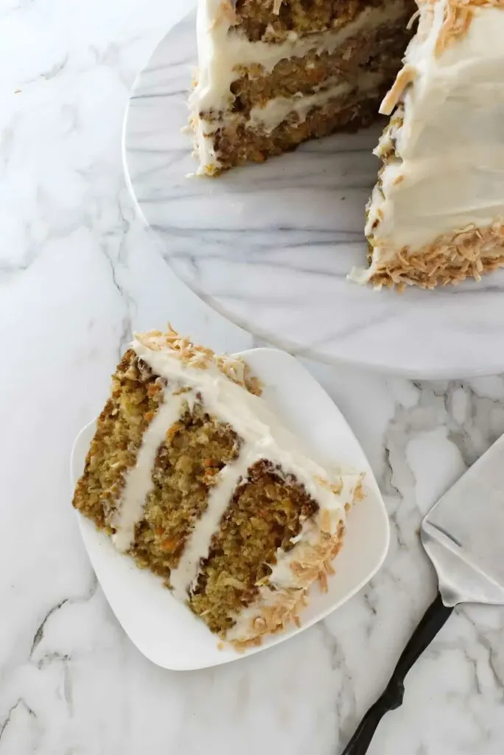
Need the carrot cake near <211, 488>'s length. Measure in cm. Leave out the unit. 14.5
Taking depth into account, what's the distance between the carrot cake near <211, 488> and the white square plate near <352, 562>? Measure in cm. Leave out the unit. 7.4
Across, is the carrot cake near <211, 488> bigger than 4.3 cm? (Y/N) Y.
